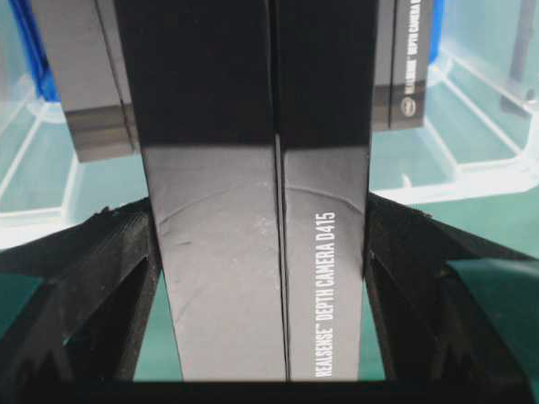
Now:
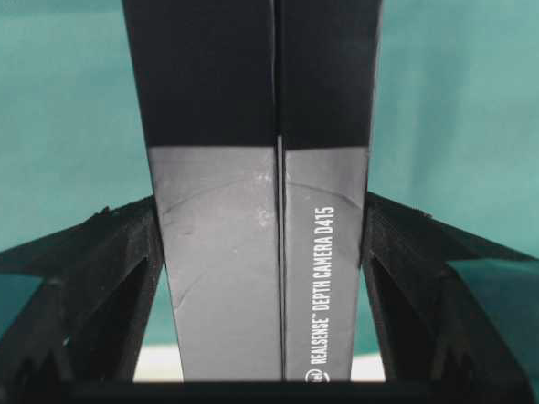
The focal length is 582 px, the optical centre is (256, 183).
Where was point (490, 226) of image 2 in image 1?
hidden
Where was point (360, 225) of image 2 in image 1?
moved
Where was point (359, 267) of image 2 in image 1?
moved
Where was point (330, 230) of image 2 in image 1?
moved
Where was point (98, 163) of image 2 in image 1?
hidden
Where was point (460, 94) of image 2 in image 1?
hidden
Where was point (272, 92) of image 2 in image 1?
moved
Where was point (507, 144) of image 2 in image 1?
hidden
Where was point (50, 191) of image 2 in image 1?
hidden
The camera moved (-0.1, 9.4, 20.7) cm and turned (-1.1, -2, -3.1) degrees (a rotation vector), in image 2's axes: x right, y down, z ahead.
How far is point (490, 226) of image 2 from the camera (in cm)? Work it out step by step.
Same point in image 1: hidden, so can't triangulate
Estimated depth: about 36.9 cm
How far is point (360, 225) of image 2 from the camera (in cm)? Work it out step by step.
Same point in image 1: it moved, so can't triangulate
Estimated depth: about 15.0 cm
